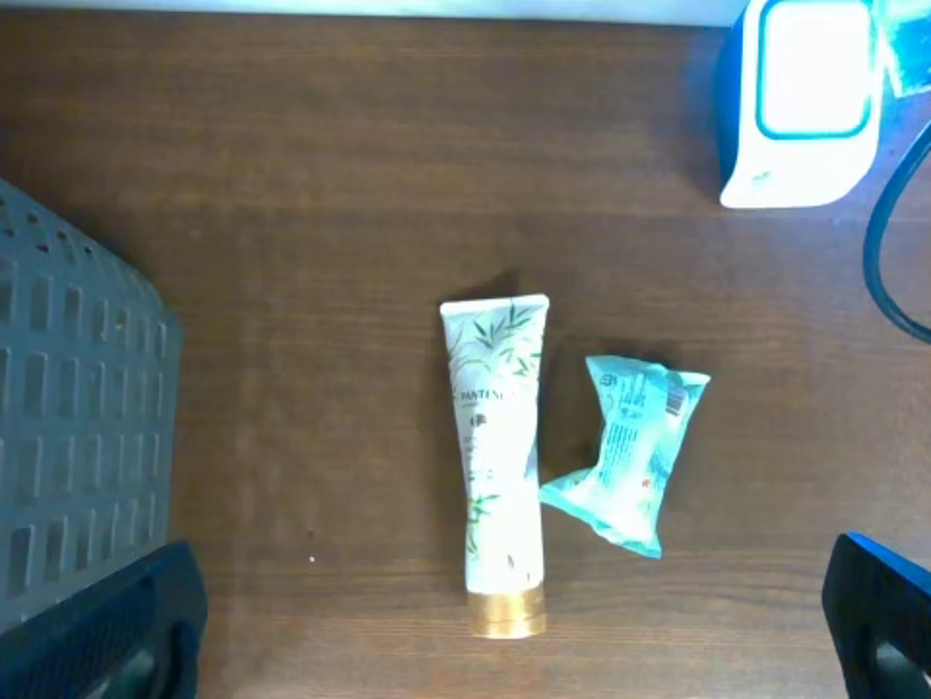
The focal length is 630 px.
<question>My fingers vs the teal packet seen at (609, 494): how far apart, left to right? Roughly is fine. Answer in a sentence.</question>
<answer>The TCP must translate sideways to align with the teal packet seen at (609, 494), by 0.05 m right.</answer>
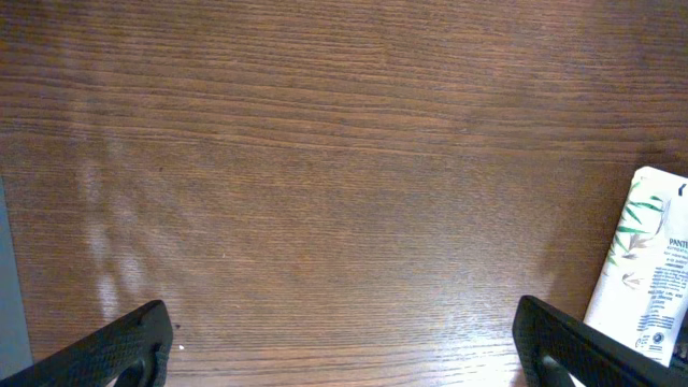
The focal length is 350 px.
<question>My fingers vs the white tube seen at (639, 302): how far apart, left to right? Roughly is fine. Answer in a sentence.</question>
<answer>The TCP must translate sideways to align with the white tube seen at (639, 302), by 0.19 m right.</answer>
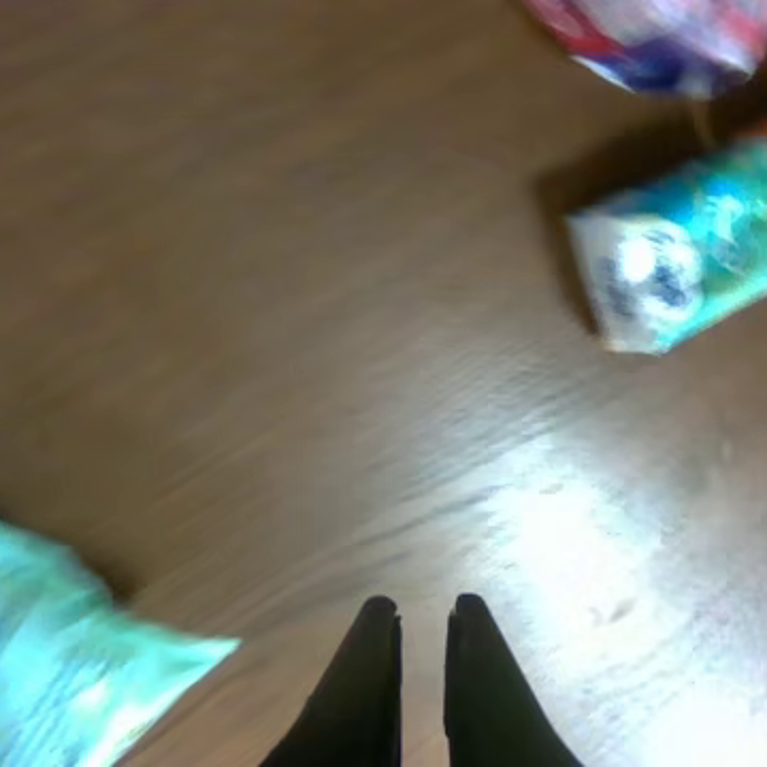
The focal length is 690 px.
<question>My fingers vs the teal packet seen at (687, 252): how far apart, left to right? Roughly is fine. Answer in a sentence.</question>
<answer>The TCP must translate sideways to align with the teal packet seen at (687, 252), by 0.10 m right.</answer>
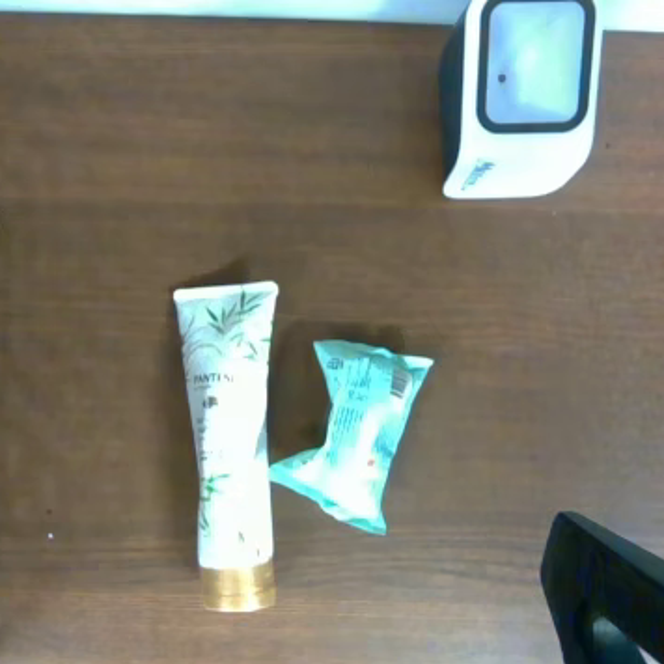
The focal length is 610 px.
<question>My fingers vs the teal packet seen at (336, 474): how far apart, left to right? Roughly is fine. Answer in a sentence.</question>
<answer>The TCP must translate sideways to align with the teal packet seen at (336, 474), by 0.05 m right.</answer>
